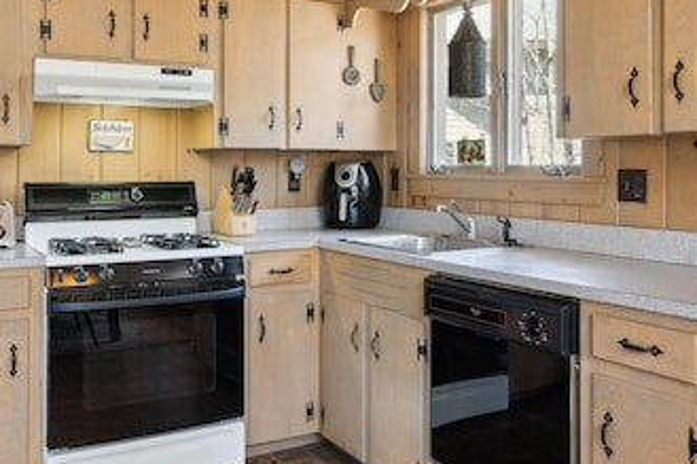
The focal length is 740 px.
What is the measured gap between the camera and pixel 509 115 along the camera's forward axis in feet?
10.9

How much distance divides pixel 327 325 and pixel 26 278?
4.20 ft

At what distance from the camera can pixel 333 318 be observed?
3.27 meters

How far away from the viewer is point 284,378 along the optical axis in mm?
3307

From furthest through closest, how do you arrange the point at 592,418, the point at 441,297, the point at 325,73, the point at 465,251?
the point at 325,73 → the point at 465,251 → the point at 441,297 → the point at 592,418

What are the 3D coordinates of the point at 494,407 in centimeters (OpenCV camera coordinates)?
(46, 55, 246)

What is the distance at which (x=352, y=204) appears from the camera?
3833 mm

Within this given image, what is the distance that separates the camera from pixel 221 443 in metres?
3.10

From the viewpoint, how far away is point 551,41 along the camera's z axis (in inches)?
124

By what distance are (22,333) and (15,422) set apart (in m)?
0.32

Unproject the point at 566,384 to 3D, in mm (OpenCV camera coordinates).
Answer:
(611, 423, 2193)

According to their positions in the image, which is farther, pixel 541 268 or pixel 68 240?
pixel 68 240

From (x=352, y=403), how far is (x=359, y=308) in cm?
41

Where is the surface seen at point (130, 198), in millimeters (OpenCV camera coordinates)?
(-1019, -161, 3395)

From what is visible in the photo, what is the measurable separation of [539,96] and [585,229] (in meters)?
0.66

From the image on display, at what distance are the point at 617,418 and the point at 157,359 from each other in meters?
1.69

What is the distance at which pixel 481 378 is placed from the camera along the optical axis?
2.48 m

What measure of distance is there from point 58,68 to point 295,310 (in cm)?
144

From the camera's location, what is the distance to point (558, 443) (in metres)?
2.24

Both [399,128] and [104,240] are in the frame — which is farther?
[399,128]

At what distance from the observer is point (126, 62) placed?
3.14 meters

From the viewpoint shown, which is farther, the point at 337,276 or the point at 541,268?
the point at 337,276

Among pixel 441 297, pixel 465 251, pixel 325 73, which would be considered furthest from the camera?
pixel 325 73
